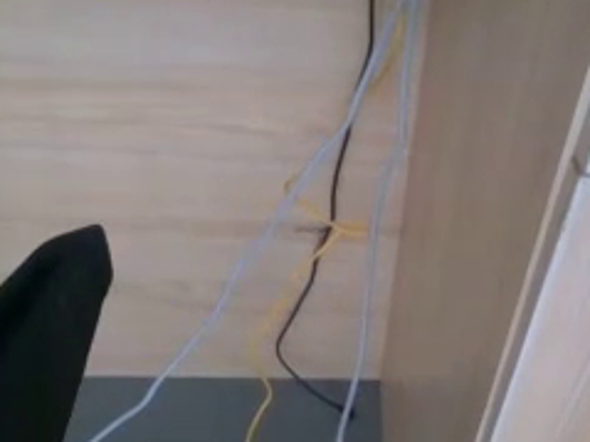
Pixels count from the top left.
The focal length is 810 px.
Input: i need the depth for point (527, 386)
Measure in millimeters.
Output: It's 489 millimeters away.
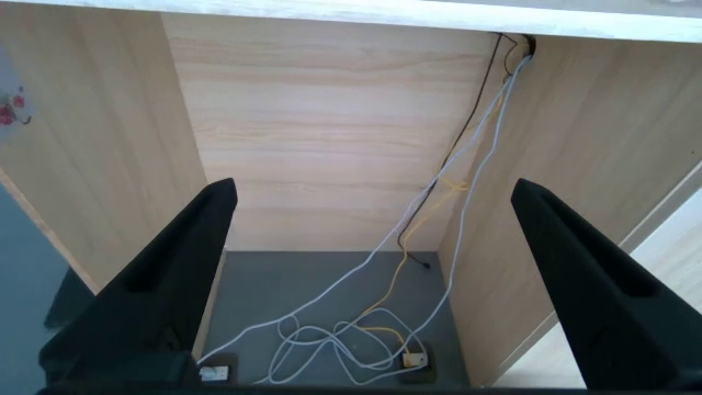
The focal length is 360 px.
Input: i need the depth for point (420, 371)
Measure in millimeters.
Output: It's 1065 millimeters away.
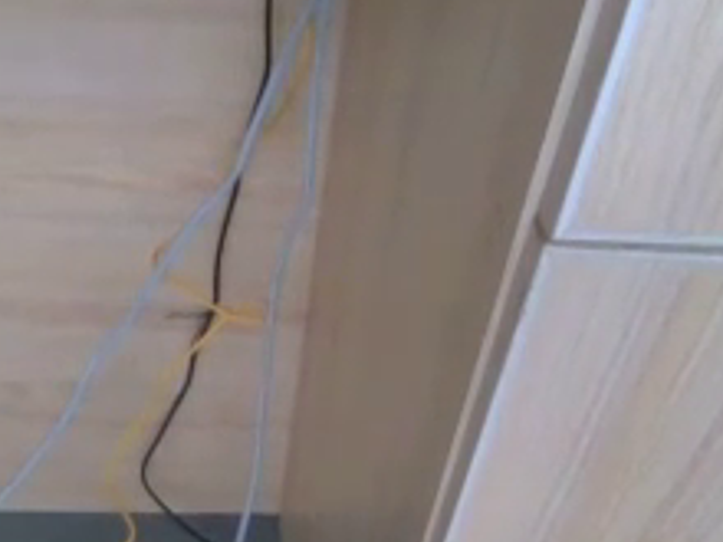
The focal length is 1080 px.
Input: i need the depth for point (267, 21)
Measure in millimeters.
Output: It's 848 millimeters away.
